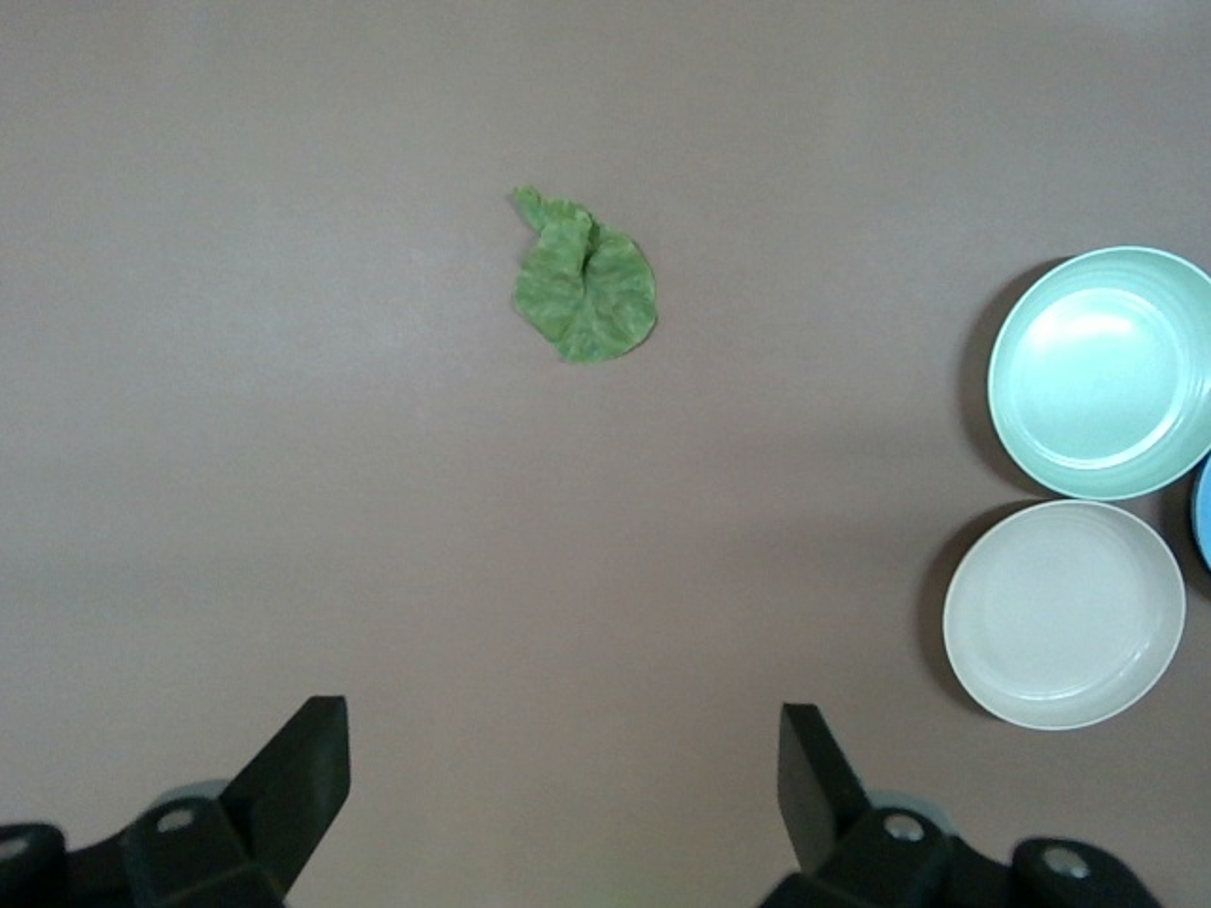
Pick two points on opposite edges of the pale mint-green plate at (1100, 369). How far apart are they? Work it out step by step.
True span: about 19.5 cm
Edges: (1099, 250), (1099, 498)
Span in pixels = 498 - 250 = 248 px
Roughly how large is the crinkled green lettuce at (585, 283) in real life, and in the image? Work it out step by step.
True span: about 11.7 cm
Edges: (585, 210), (585, 362)
Span in pixels = 362 - 210 = 152 px
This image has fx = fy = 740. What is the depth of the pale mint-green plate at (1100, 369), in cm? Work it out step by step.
Depth = focal length * true span / span in pixels = 740 * 19.5 / 248 = 58.2 cm
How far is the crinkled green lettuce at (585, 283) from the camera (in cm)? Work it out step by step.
Depth = focal length * true span / span in pixels = 740 * 11.7 / 152 = 57.0 cm
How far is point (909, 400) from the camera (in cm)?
60.0
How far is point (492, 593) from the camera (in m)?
0.627
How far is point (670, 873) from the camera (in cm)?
66.1
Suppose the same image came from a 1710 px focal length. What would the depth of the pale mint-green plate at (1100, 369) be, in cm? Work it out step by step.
Depth = focal length * true span / span in pixels = 1710 * 19.5 / 248 = 134.5 cm
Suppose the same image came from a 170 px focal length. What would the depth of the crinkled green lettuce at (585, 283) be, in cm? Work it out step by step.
Depth = focal length * true span / span in pixels = 170 * 11.7 / 152 = 13.1 cm
